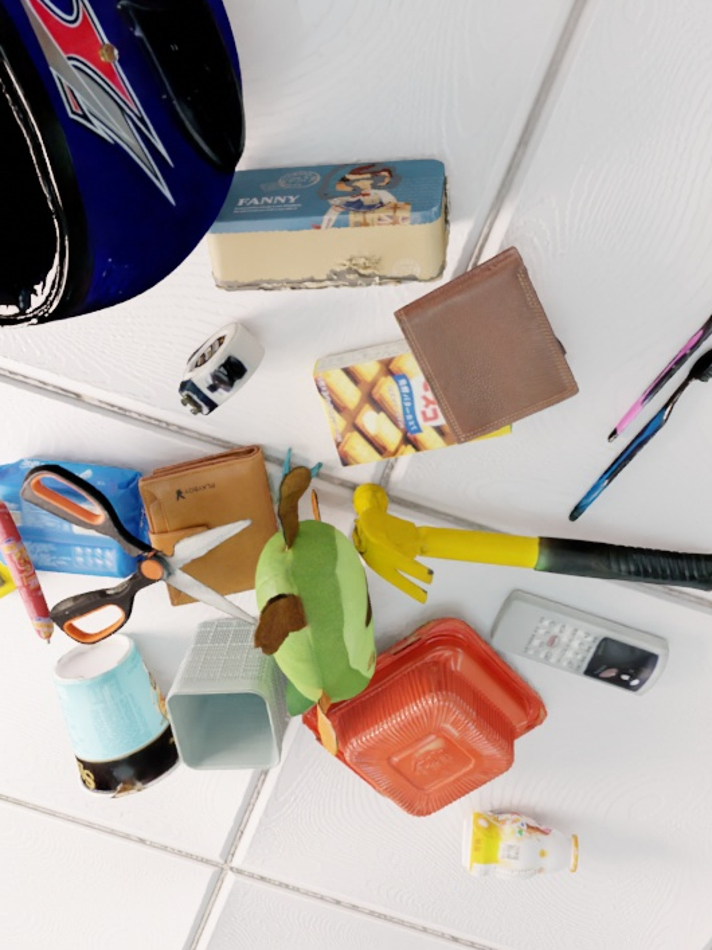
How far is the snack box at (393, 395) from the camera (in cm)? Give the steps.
Endpoints: (364, 347), (399, 457)
Real size ~ 9.0 cm
Size in pixels = sqrt((399 - 364)**2 + (457 - 347)**2) = 115 px
Focal length ~ 1230 px
Depth = focal length * real size / size in pixels = 1230 * 9.0 / 115 = 96.3 cm
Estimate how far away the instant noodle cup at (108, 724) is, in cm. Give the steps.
Endpoints: (93, 644), (137, 791)
Real size ~ 14.2 cm
Size in pixels = sqrt((137 - 93)**2 + (791 - 644)**2) = 153 px
Depth = focal length * real size / size in pixels = 1230 * 14.2 / 153 = 114.2 cm
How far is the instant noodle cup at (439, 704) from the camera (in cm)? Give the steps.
Endpoints: (360, 779), (507, 664)
Real size ~ 16.7 cm
Size in pixels = sqrt((507 - 360)**2 + (779 - 664)**2) = 187 px
Depth = focal length * real size / size in pixels = 1230 * 16.7 / 187 = 109.8 cm
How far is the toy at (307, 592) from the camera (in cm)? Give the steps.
Endpoints: (303, 466), (331, 753)
Real size ~ 22.8 cm
Size in pixels = sqrt((331 - 303)**2 + (753 - 466)**2) = 288 px
Depth = focal length * real size / size in pixels = 1230 * 22.8 / 288 = 97.4 cm
